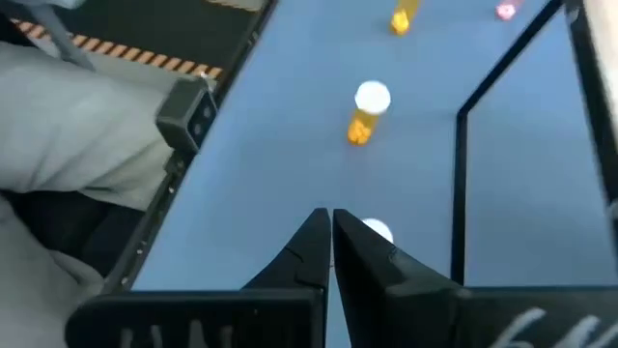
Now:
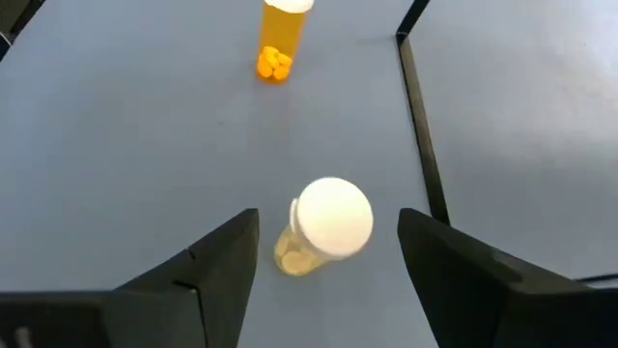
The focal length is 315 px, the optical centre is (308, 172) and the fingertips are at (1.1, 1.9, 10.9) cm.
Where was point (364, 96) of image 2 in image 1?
[421, 160]
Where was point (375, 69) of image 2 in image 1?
[434, 140]
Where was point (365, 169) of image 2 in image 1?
[407, 210]
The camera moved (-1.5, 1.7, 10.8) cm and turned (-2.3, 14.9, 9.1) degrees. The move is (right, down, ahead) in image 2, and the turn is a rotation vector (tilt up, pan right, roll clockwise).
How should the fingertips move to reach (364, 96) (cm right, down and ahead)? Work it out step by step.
Same point in image 1: (421, 160)
Lens distortion: small
With the camera's turn undone = (421, 160) rotated by (2.3, -14.9, -9.1) degrees = (331, 138)
Parallax in y = 138 - 96 = 42 px
Pixels from centre = 138 - 172 = -34 px
Depth = (focal length × move down - pixels from centre × move ahead) / parallax = (315 × 1.7 - (-34) × 10.8) / 42 = (535.5 - (-367.2)) / 42 = 902.7 / 42 = 21.5 cm
Right of the camera = (x - centre x) × depth / focal length = (364 - 308) × 21.5 / 315 = 3.8 cm
Down from the camera = (y - centre y) × depth / focal length = (96 - 172) × 21.5 / 315 = -5.2 cm
Offset = (right, down, depth) - fingertips = (3.8, -5.2, 21.5) - (1.1, 1.9, 10.9) = (2.7, -7.1, 10.6) cm
Is that point where the fingertips would close? no
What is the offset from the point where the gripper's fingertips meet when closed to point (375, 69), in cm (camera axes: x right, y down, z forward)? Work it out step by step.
Same point in image 1: (434, 140)
Lens distortion: small
With the camera's turn undone = (434, 140) rotated by (2.3, -14.9, -9.1) degrees = (340, 117)
Parallax in y = 117 - 69 = 48 px
Pixels from centre = 117 - 172 = -55 px
Depth = (focal length × move down - pixels from centre × move ahead) / parallax = (315 × 1.7 - (-55) × 10.8) / 48 = (535.5 - (-594)) / 48 = 1129.5 / 48 = 23.5 cm
Right of the camera = (x - centre x) × depth / focal length = (375 - 308) × 23.5 / 315 = 5.0 cm
Down from the camera = (y - centre y) × depth / focal length = (69 - 172) × 23.5 / 315 = -7.7 cm
Offset = (right, down, depth) - fingertips = (5.0, -7.7, 23.5) - (1.1, 1.9, 10.9) = (3.9, -9.6, 12.6) cm
Is that point where the fingertips would close? no
